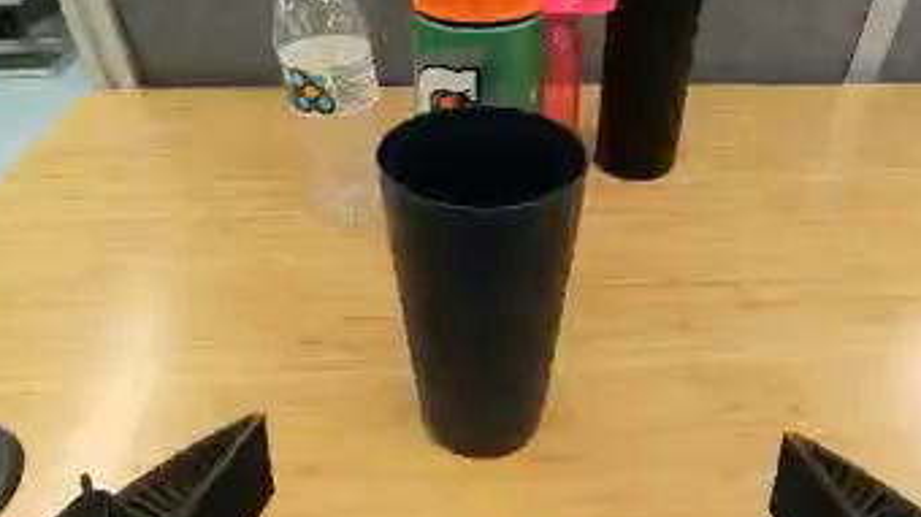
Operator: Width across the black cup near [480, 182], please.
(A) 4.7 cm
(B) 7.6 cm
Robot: B
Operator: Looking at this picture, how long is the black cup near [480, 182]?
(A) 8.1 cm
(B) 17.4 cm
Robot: B
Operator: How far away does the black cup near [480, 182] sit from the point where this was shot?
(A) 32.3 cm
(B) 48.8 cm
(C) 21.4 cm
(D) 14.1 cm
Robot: A
